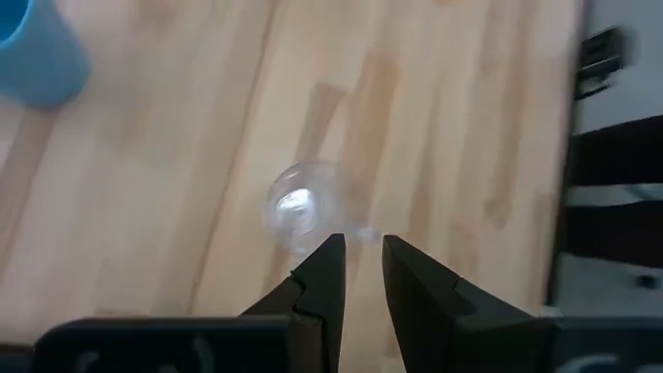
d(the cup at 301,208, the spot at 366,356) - 16 centimetres.
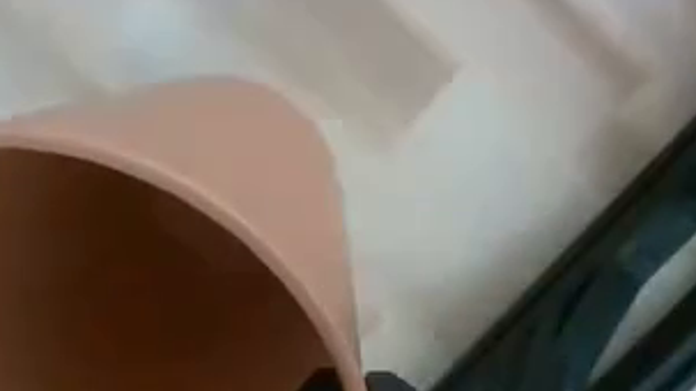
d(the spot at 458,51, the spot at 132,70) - 12 centimetres.
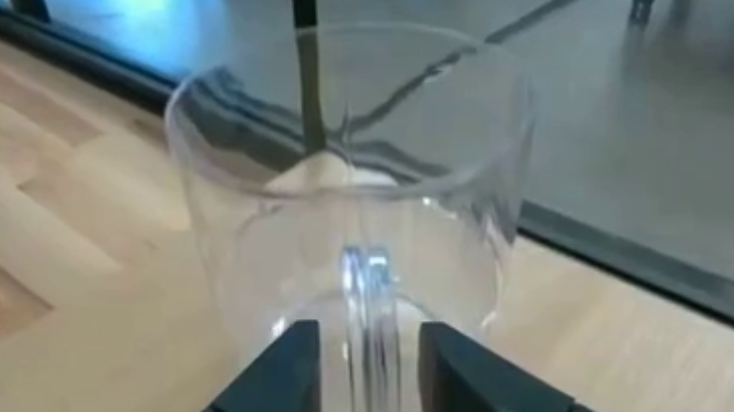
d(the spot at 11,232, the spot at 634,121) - 213 centimetres.
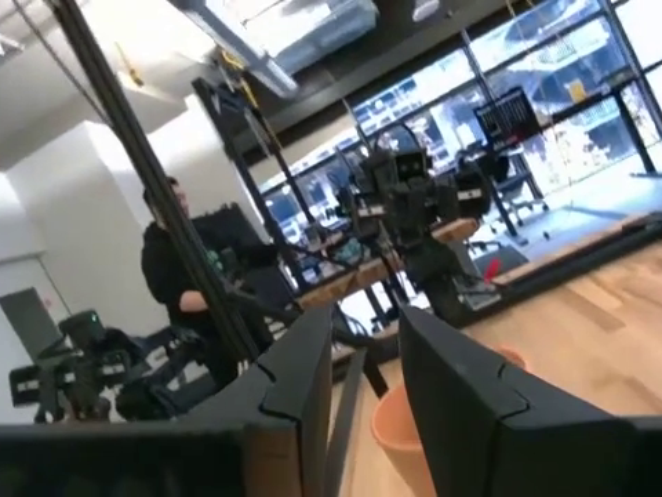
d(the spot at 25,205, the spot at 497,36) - 481 centimetres.
